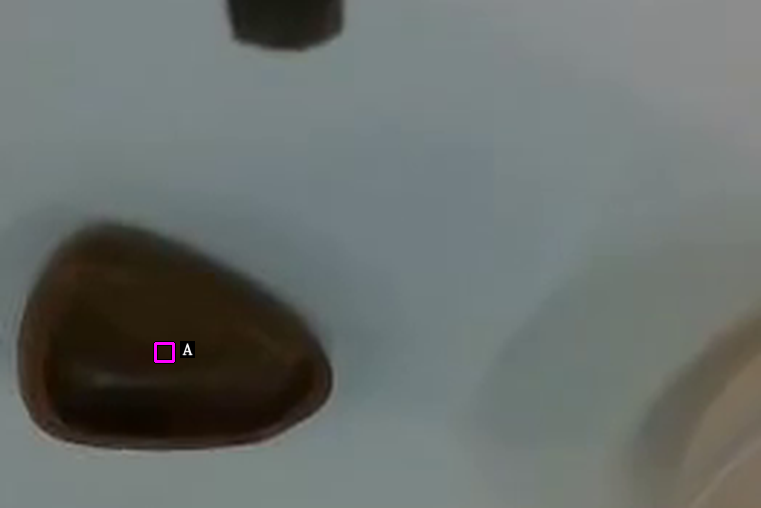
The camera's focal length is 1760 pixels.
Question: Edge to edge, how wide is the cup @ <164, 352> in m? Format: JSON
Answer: {"value_m": 0.088}

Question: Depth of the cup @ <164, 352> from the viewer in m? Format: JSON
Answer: {"value_m": 0.541}

